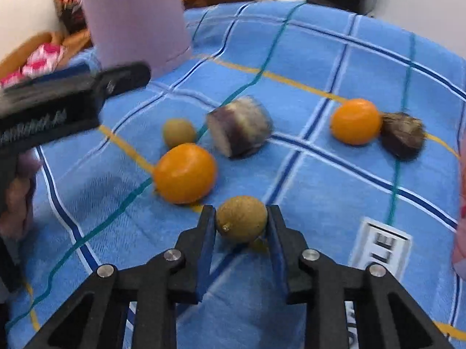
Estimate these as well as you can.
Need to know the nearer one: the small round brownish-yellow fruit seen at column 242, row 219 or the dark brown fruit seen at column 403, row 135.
The nearer one is the small round brownish-yellow fruit.
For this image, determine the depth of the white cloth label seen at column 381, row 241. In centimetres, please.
Around 11.0 centimetres.
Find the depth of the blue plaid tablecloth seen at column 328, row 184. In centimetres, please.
14.1 centimetres, roughly.
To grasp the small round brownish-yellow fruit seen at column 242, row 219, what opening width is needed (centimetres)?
Close to 2.6 centimetres.
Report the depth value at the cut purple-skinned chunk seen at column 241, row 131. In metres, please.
It's 0.148 metres away.
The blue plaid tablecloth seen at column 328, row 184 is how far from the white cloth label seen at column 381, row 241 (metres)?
roughly 0.053 metres
